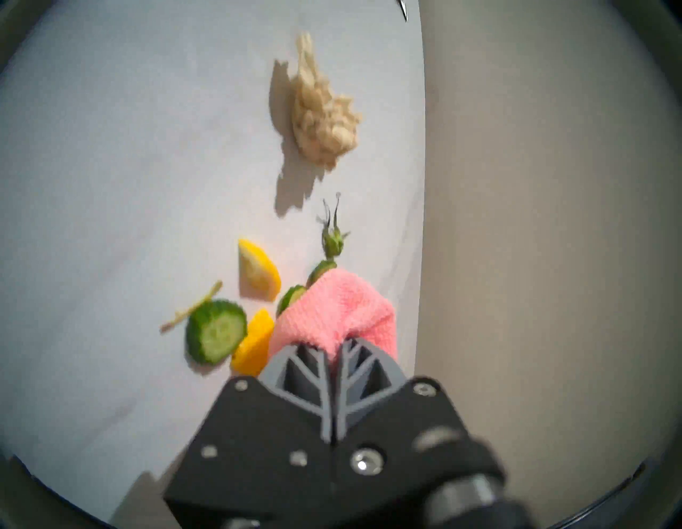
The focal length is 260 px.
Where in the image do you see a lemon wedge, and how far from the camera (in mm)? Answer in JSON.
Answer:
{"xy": [258, 275], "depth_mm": 120}

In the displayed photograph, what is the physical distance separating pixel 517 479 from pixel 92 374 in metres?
1.338

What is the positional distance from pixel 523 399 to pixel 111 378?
1.079 metres

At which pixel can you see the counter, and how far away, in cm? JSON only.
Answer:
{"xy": [110, 184], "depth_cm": 6.4}

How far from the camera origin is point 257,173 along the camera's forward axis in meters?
0.120

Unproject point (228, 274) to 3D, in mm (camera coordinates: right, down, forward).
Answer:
(-46, 6, 108)

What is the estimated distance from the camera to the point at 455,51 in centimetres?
73.0

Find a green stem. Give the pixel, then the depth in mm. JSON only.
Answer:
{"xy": [332, 240], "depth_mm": 186}

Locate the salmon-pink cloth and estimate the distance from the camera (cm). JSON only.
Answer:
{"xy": [332, 310], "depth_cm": 11.3}

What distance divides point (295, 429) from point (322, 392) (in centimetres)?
1.6

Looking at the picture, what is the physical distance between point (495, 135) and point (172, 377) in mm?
938

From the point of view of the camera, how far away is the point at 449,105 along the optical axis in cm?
76.7

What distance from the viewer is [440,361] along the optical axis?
876 mm

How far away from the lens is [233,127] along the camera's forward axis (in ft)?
0.343

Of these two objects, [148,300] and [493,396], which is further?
[493,396]

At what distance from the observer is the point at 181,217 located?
87mm

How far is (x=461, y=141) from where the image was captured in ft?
2.522

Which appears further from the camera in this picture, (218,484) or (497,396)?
(497,396)

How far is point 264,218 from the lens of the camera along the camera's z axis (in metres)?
0.127

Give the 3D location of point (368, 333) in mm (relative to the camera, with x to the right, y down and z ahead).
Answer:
(15, 34, 121)

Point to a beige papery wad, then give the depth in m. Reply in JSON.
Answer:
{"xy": [324, 121], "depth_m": 0.131}

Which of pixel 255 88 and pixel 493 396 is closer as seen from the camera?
pixel 255 88
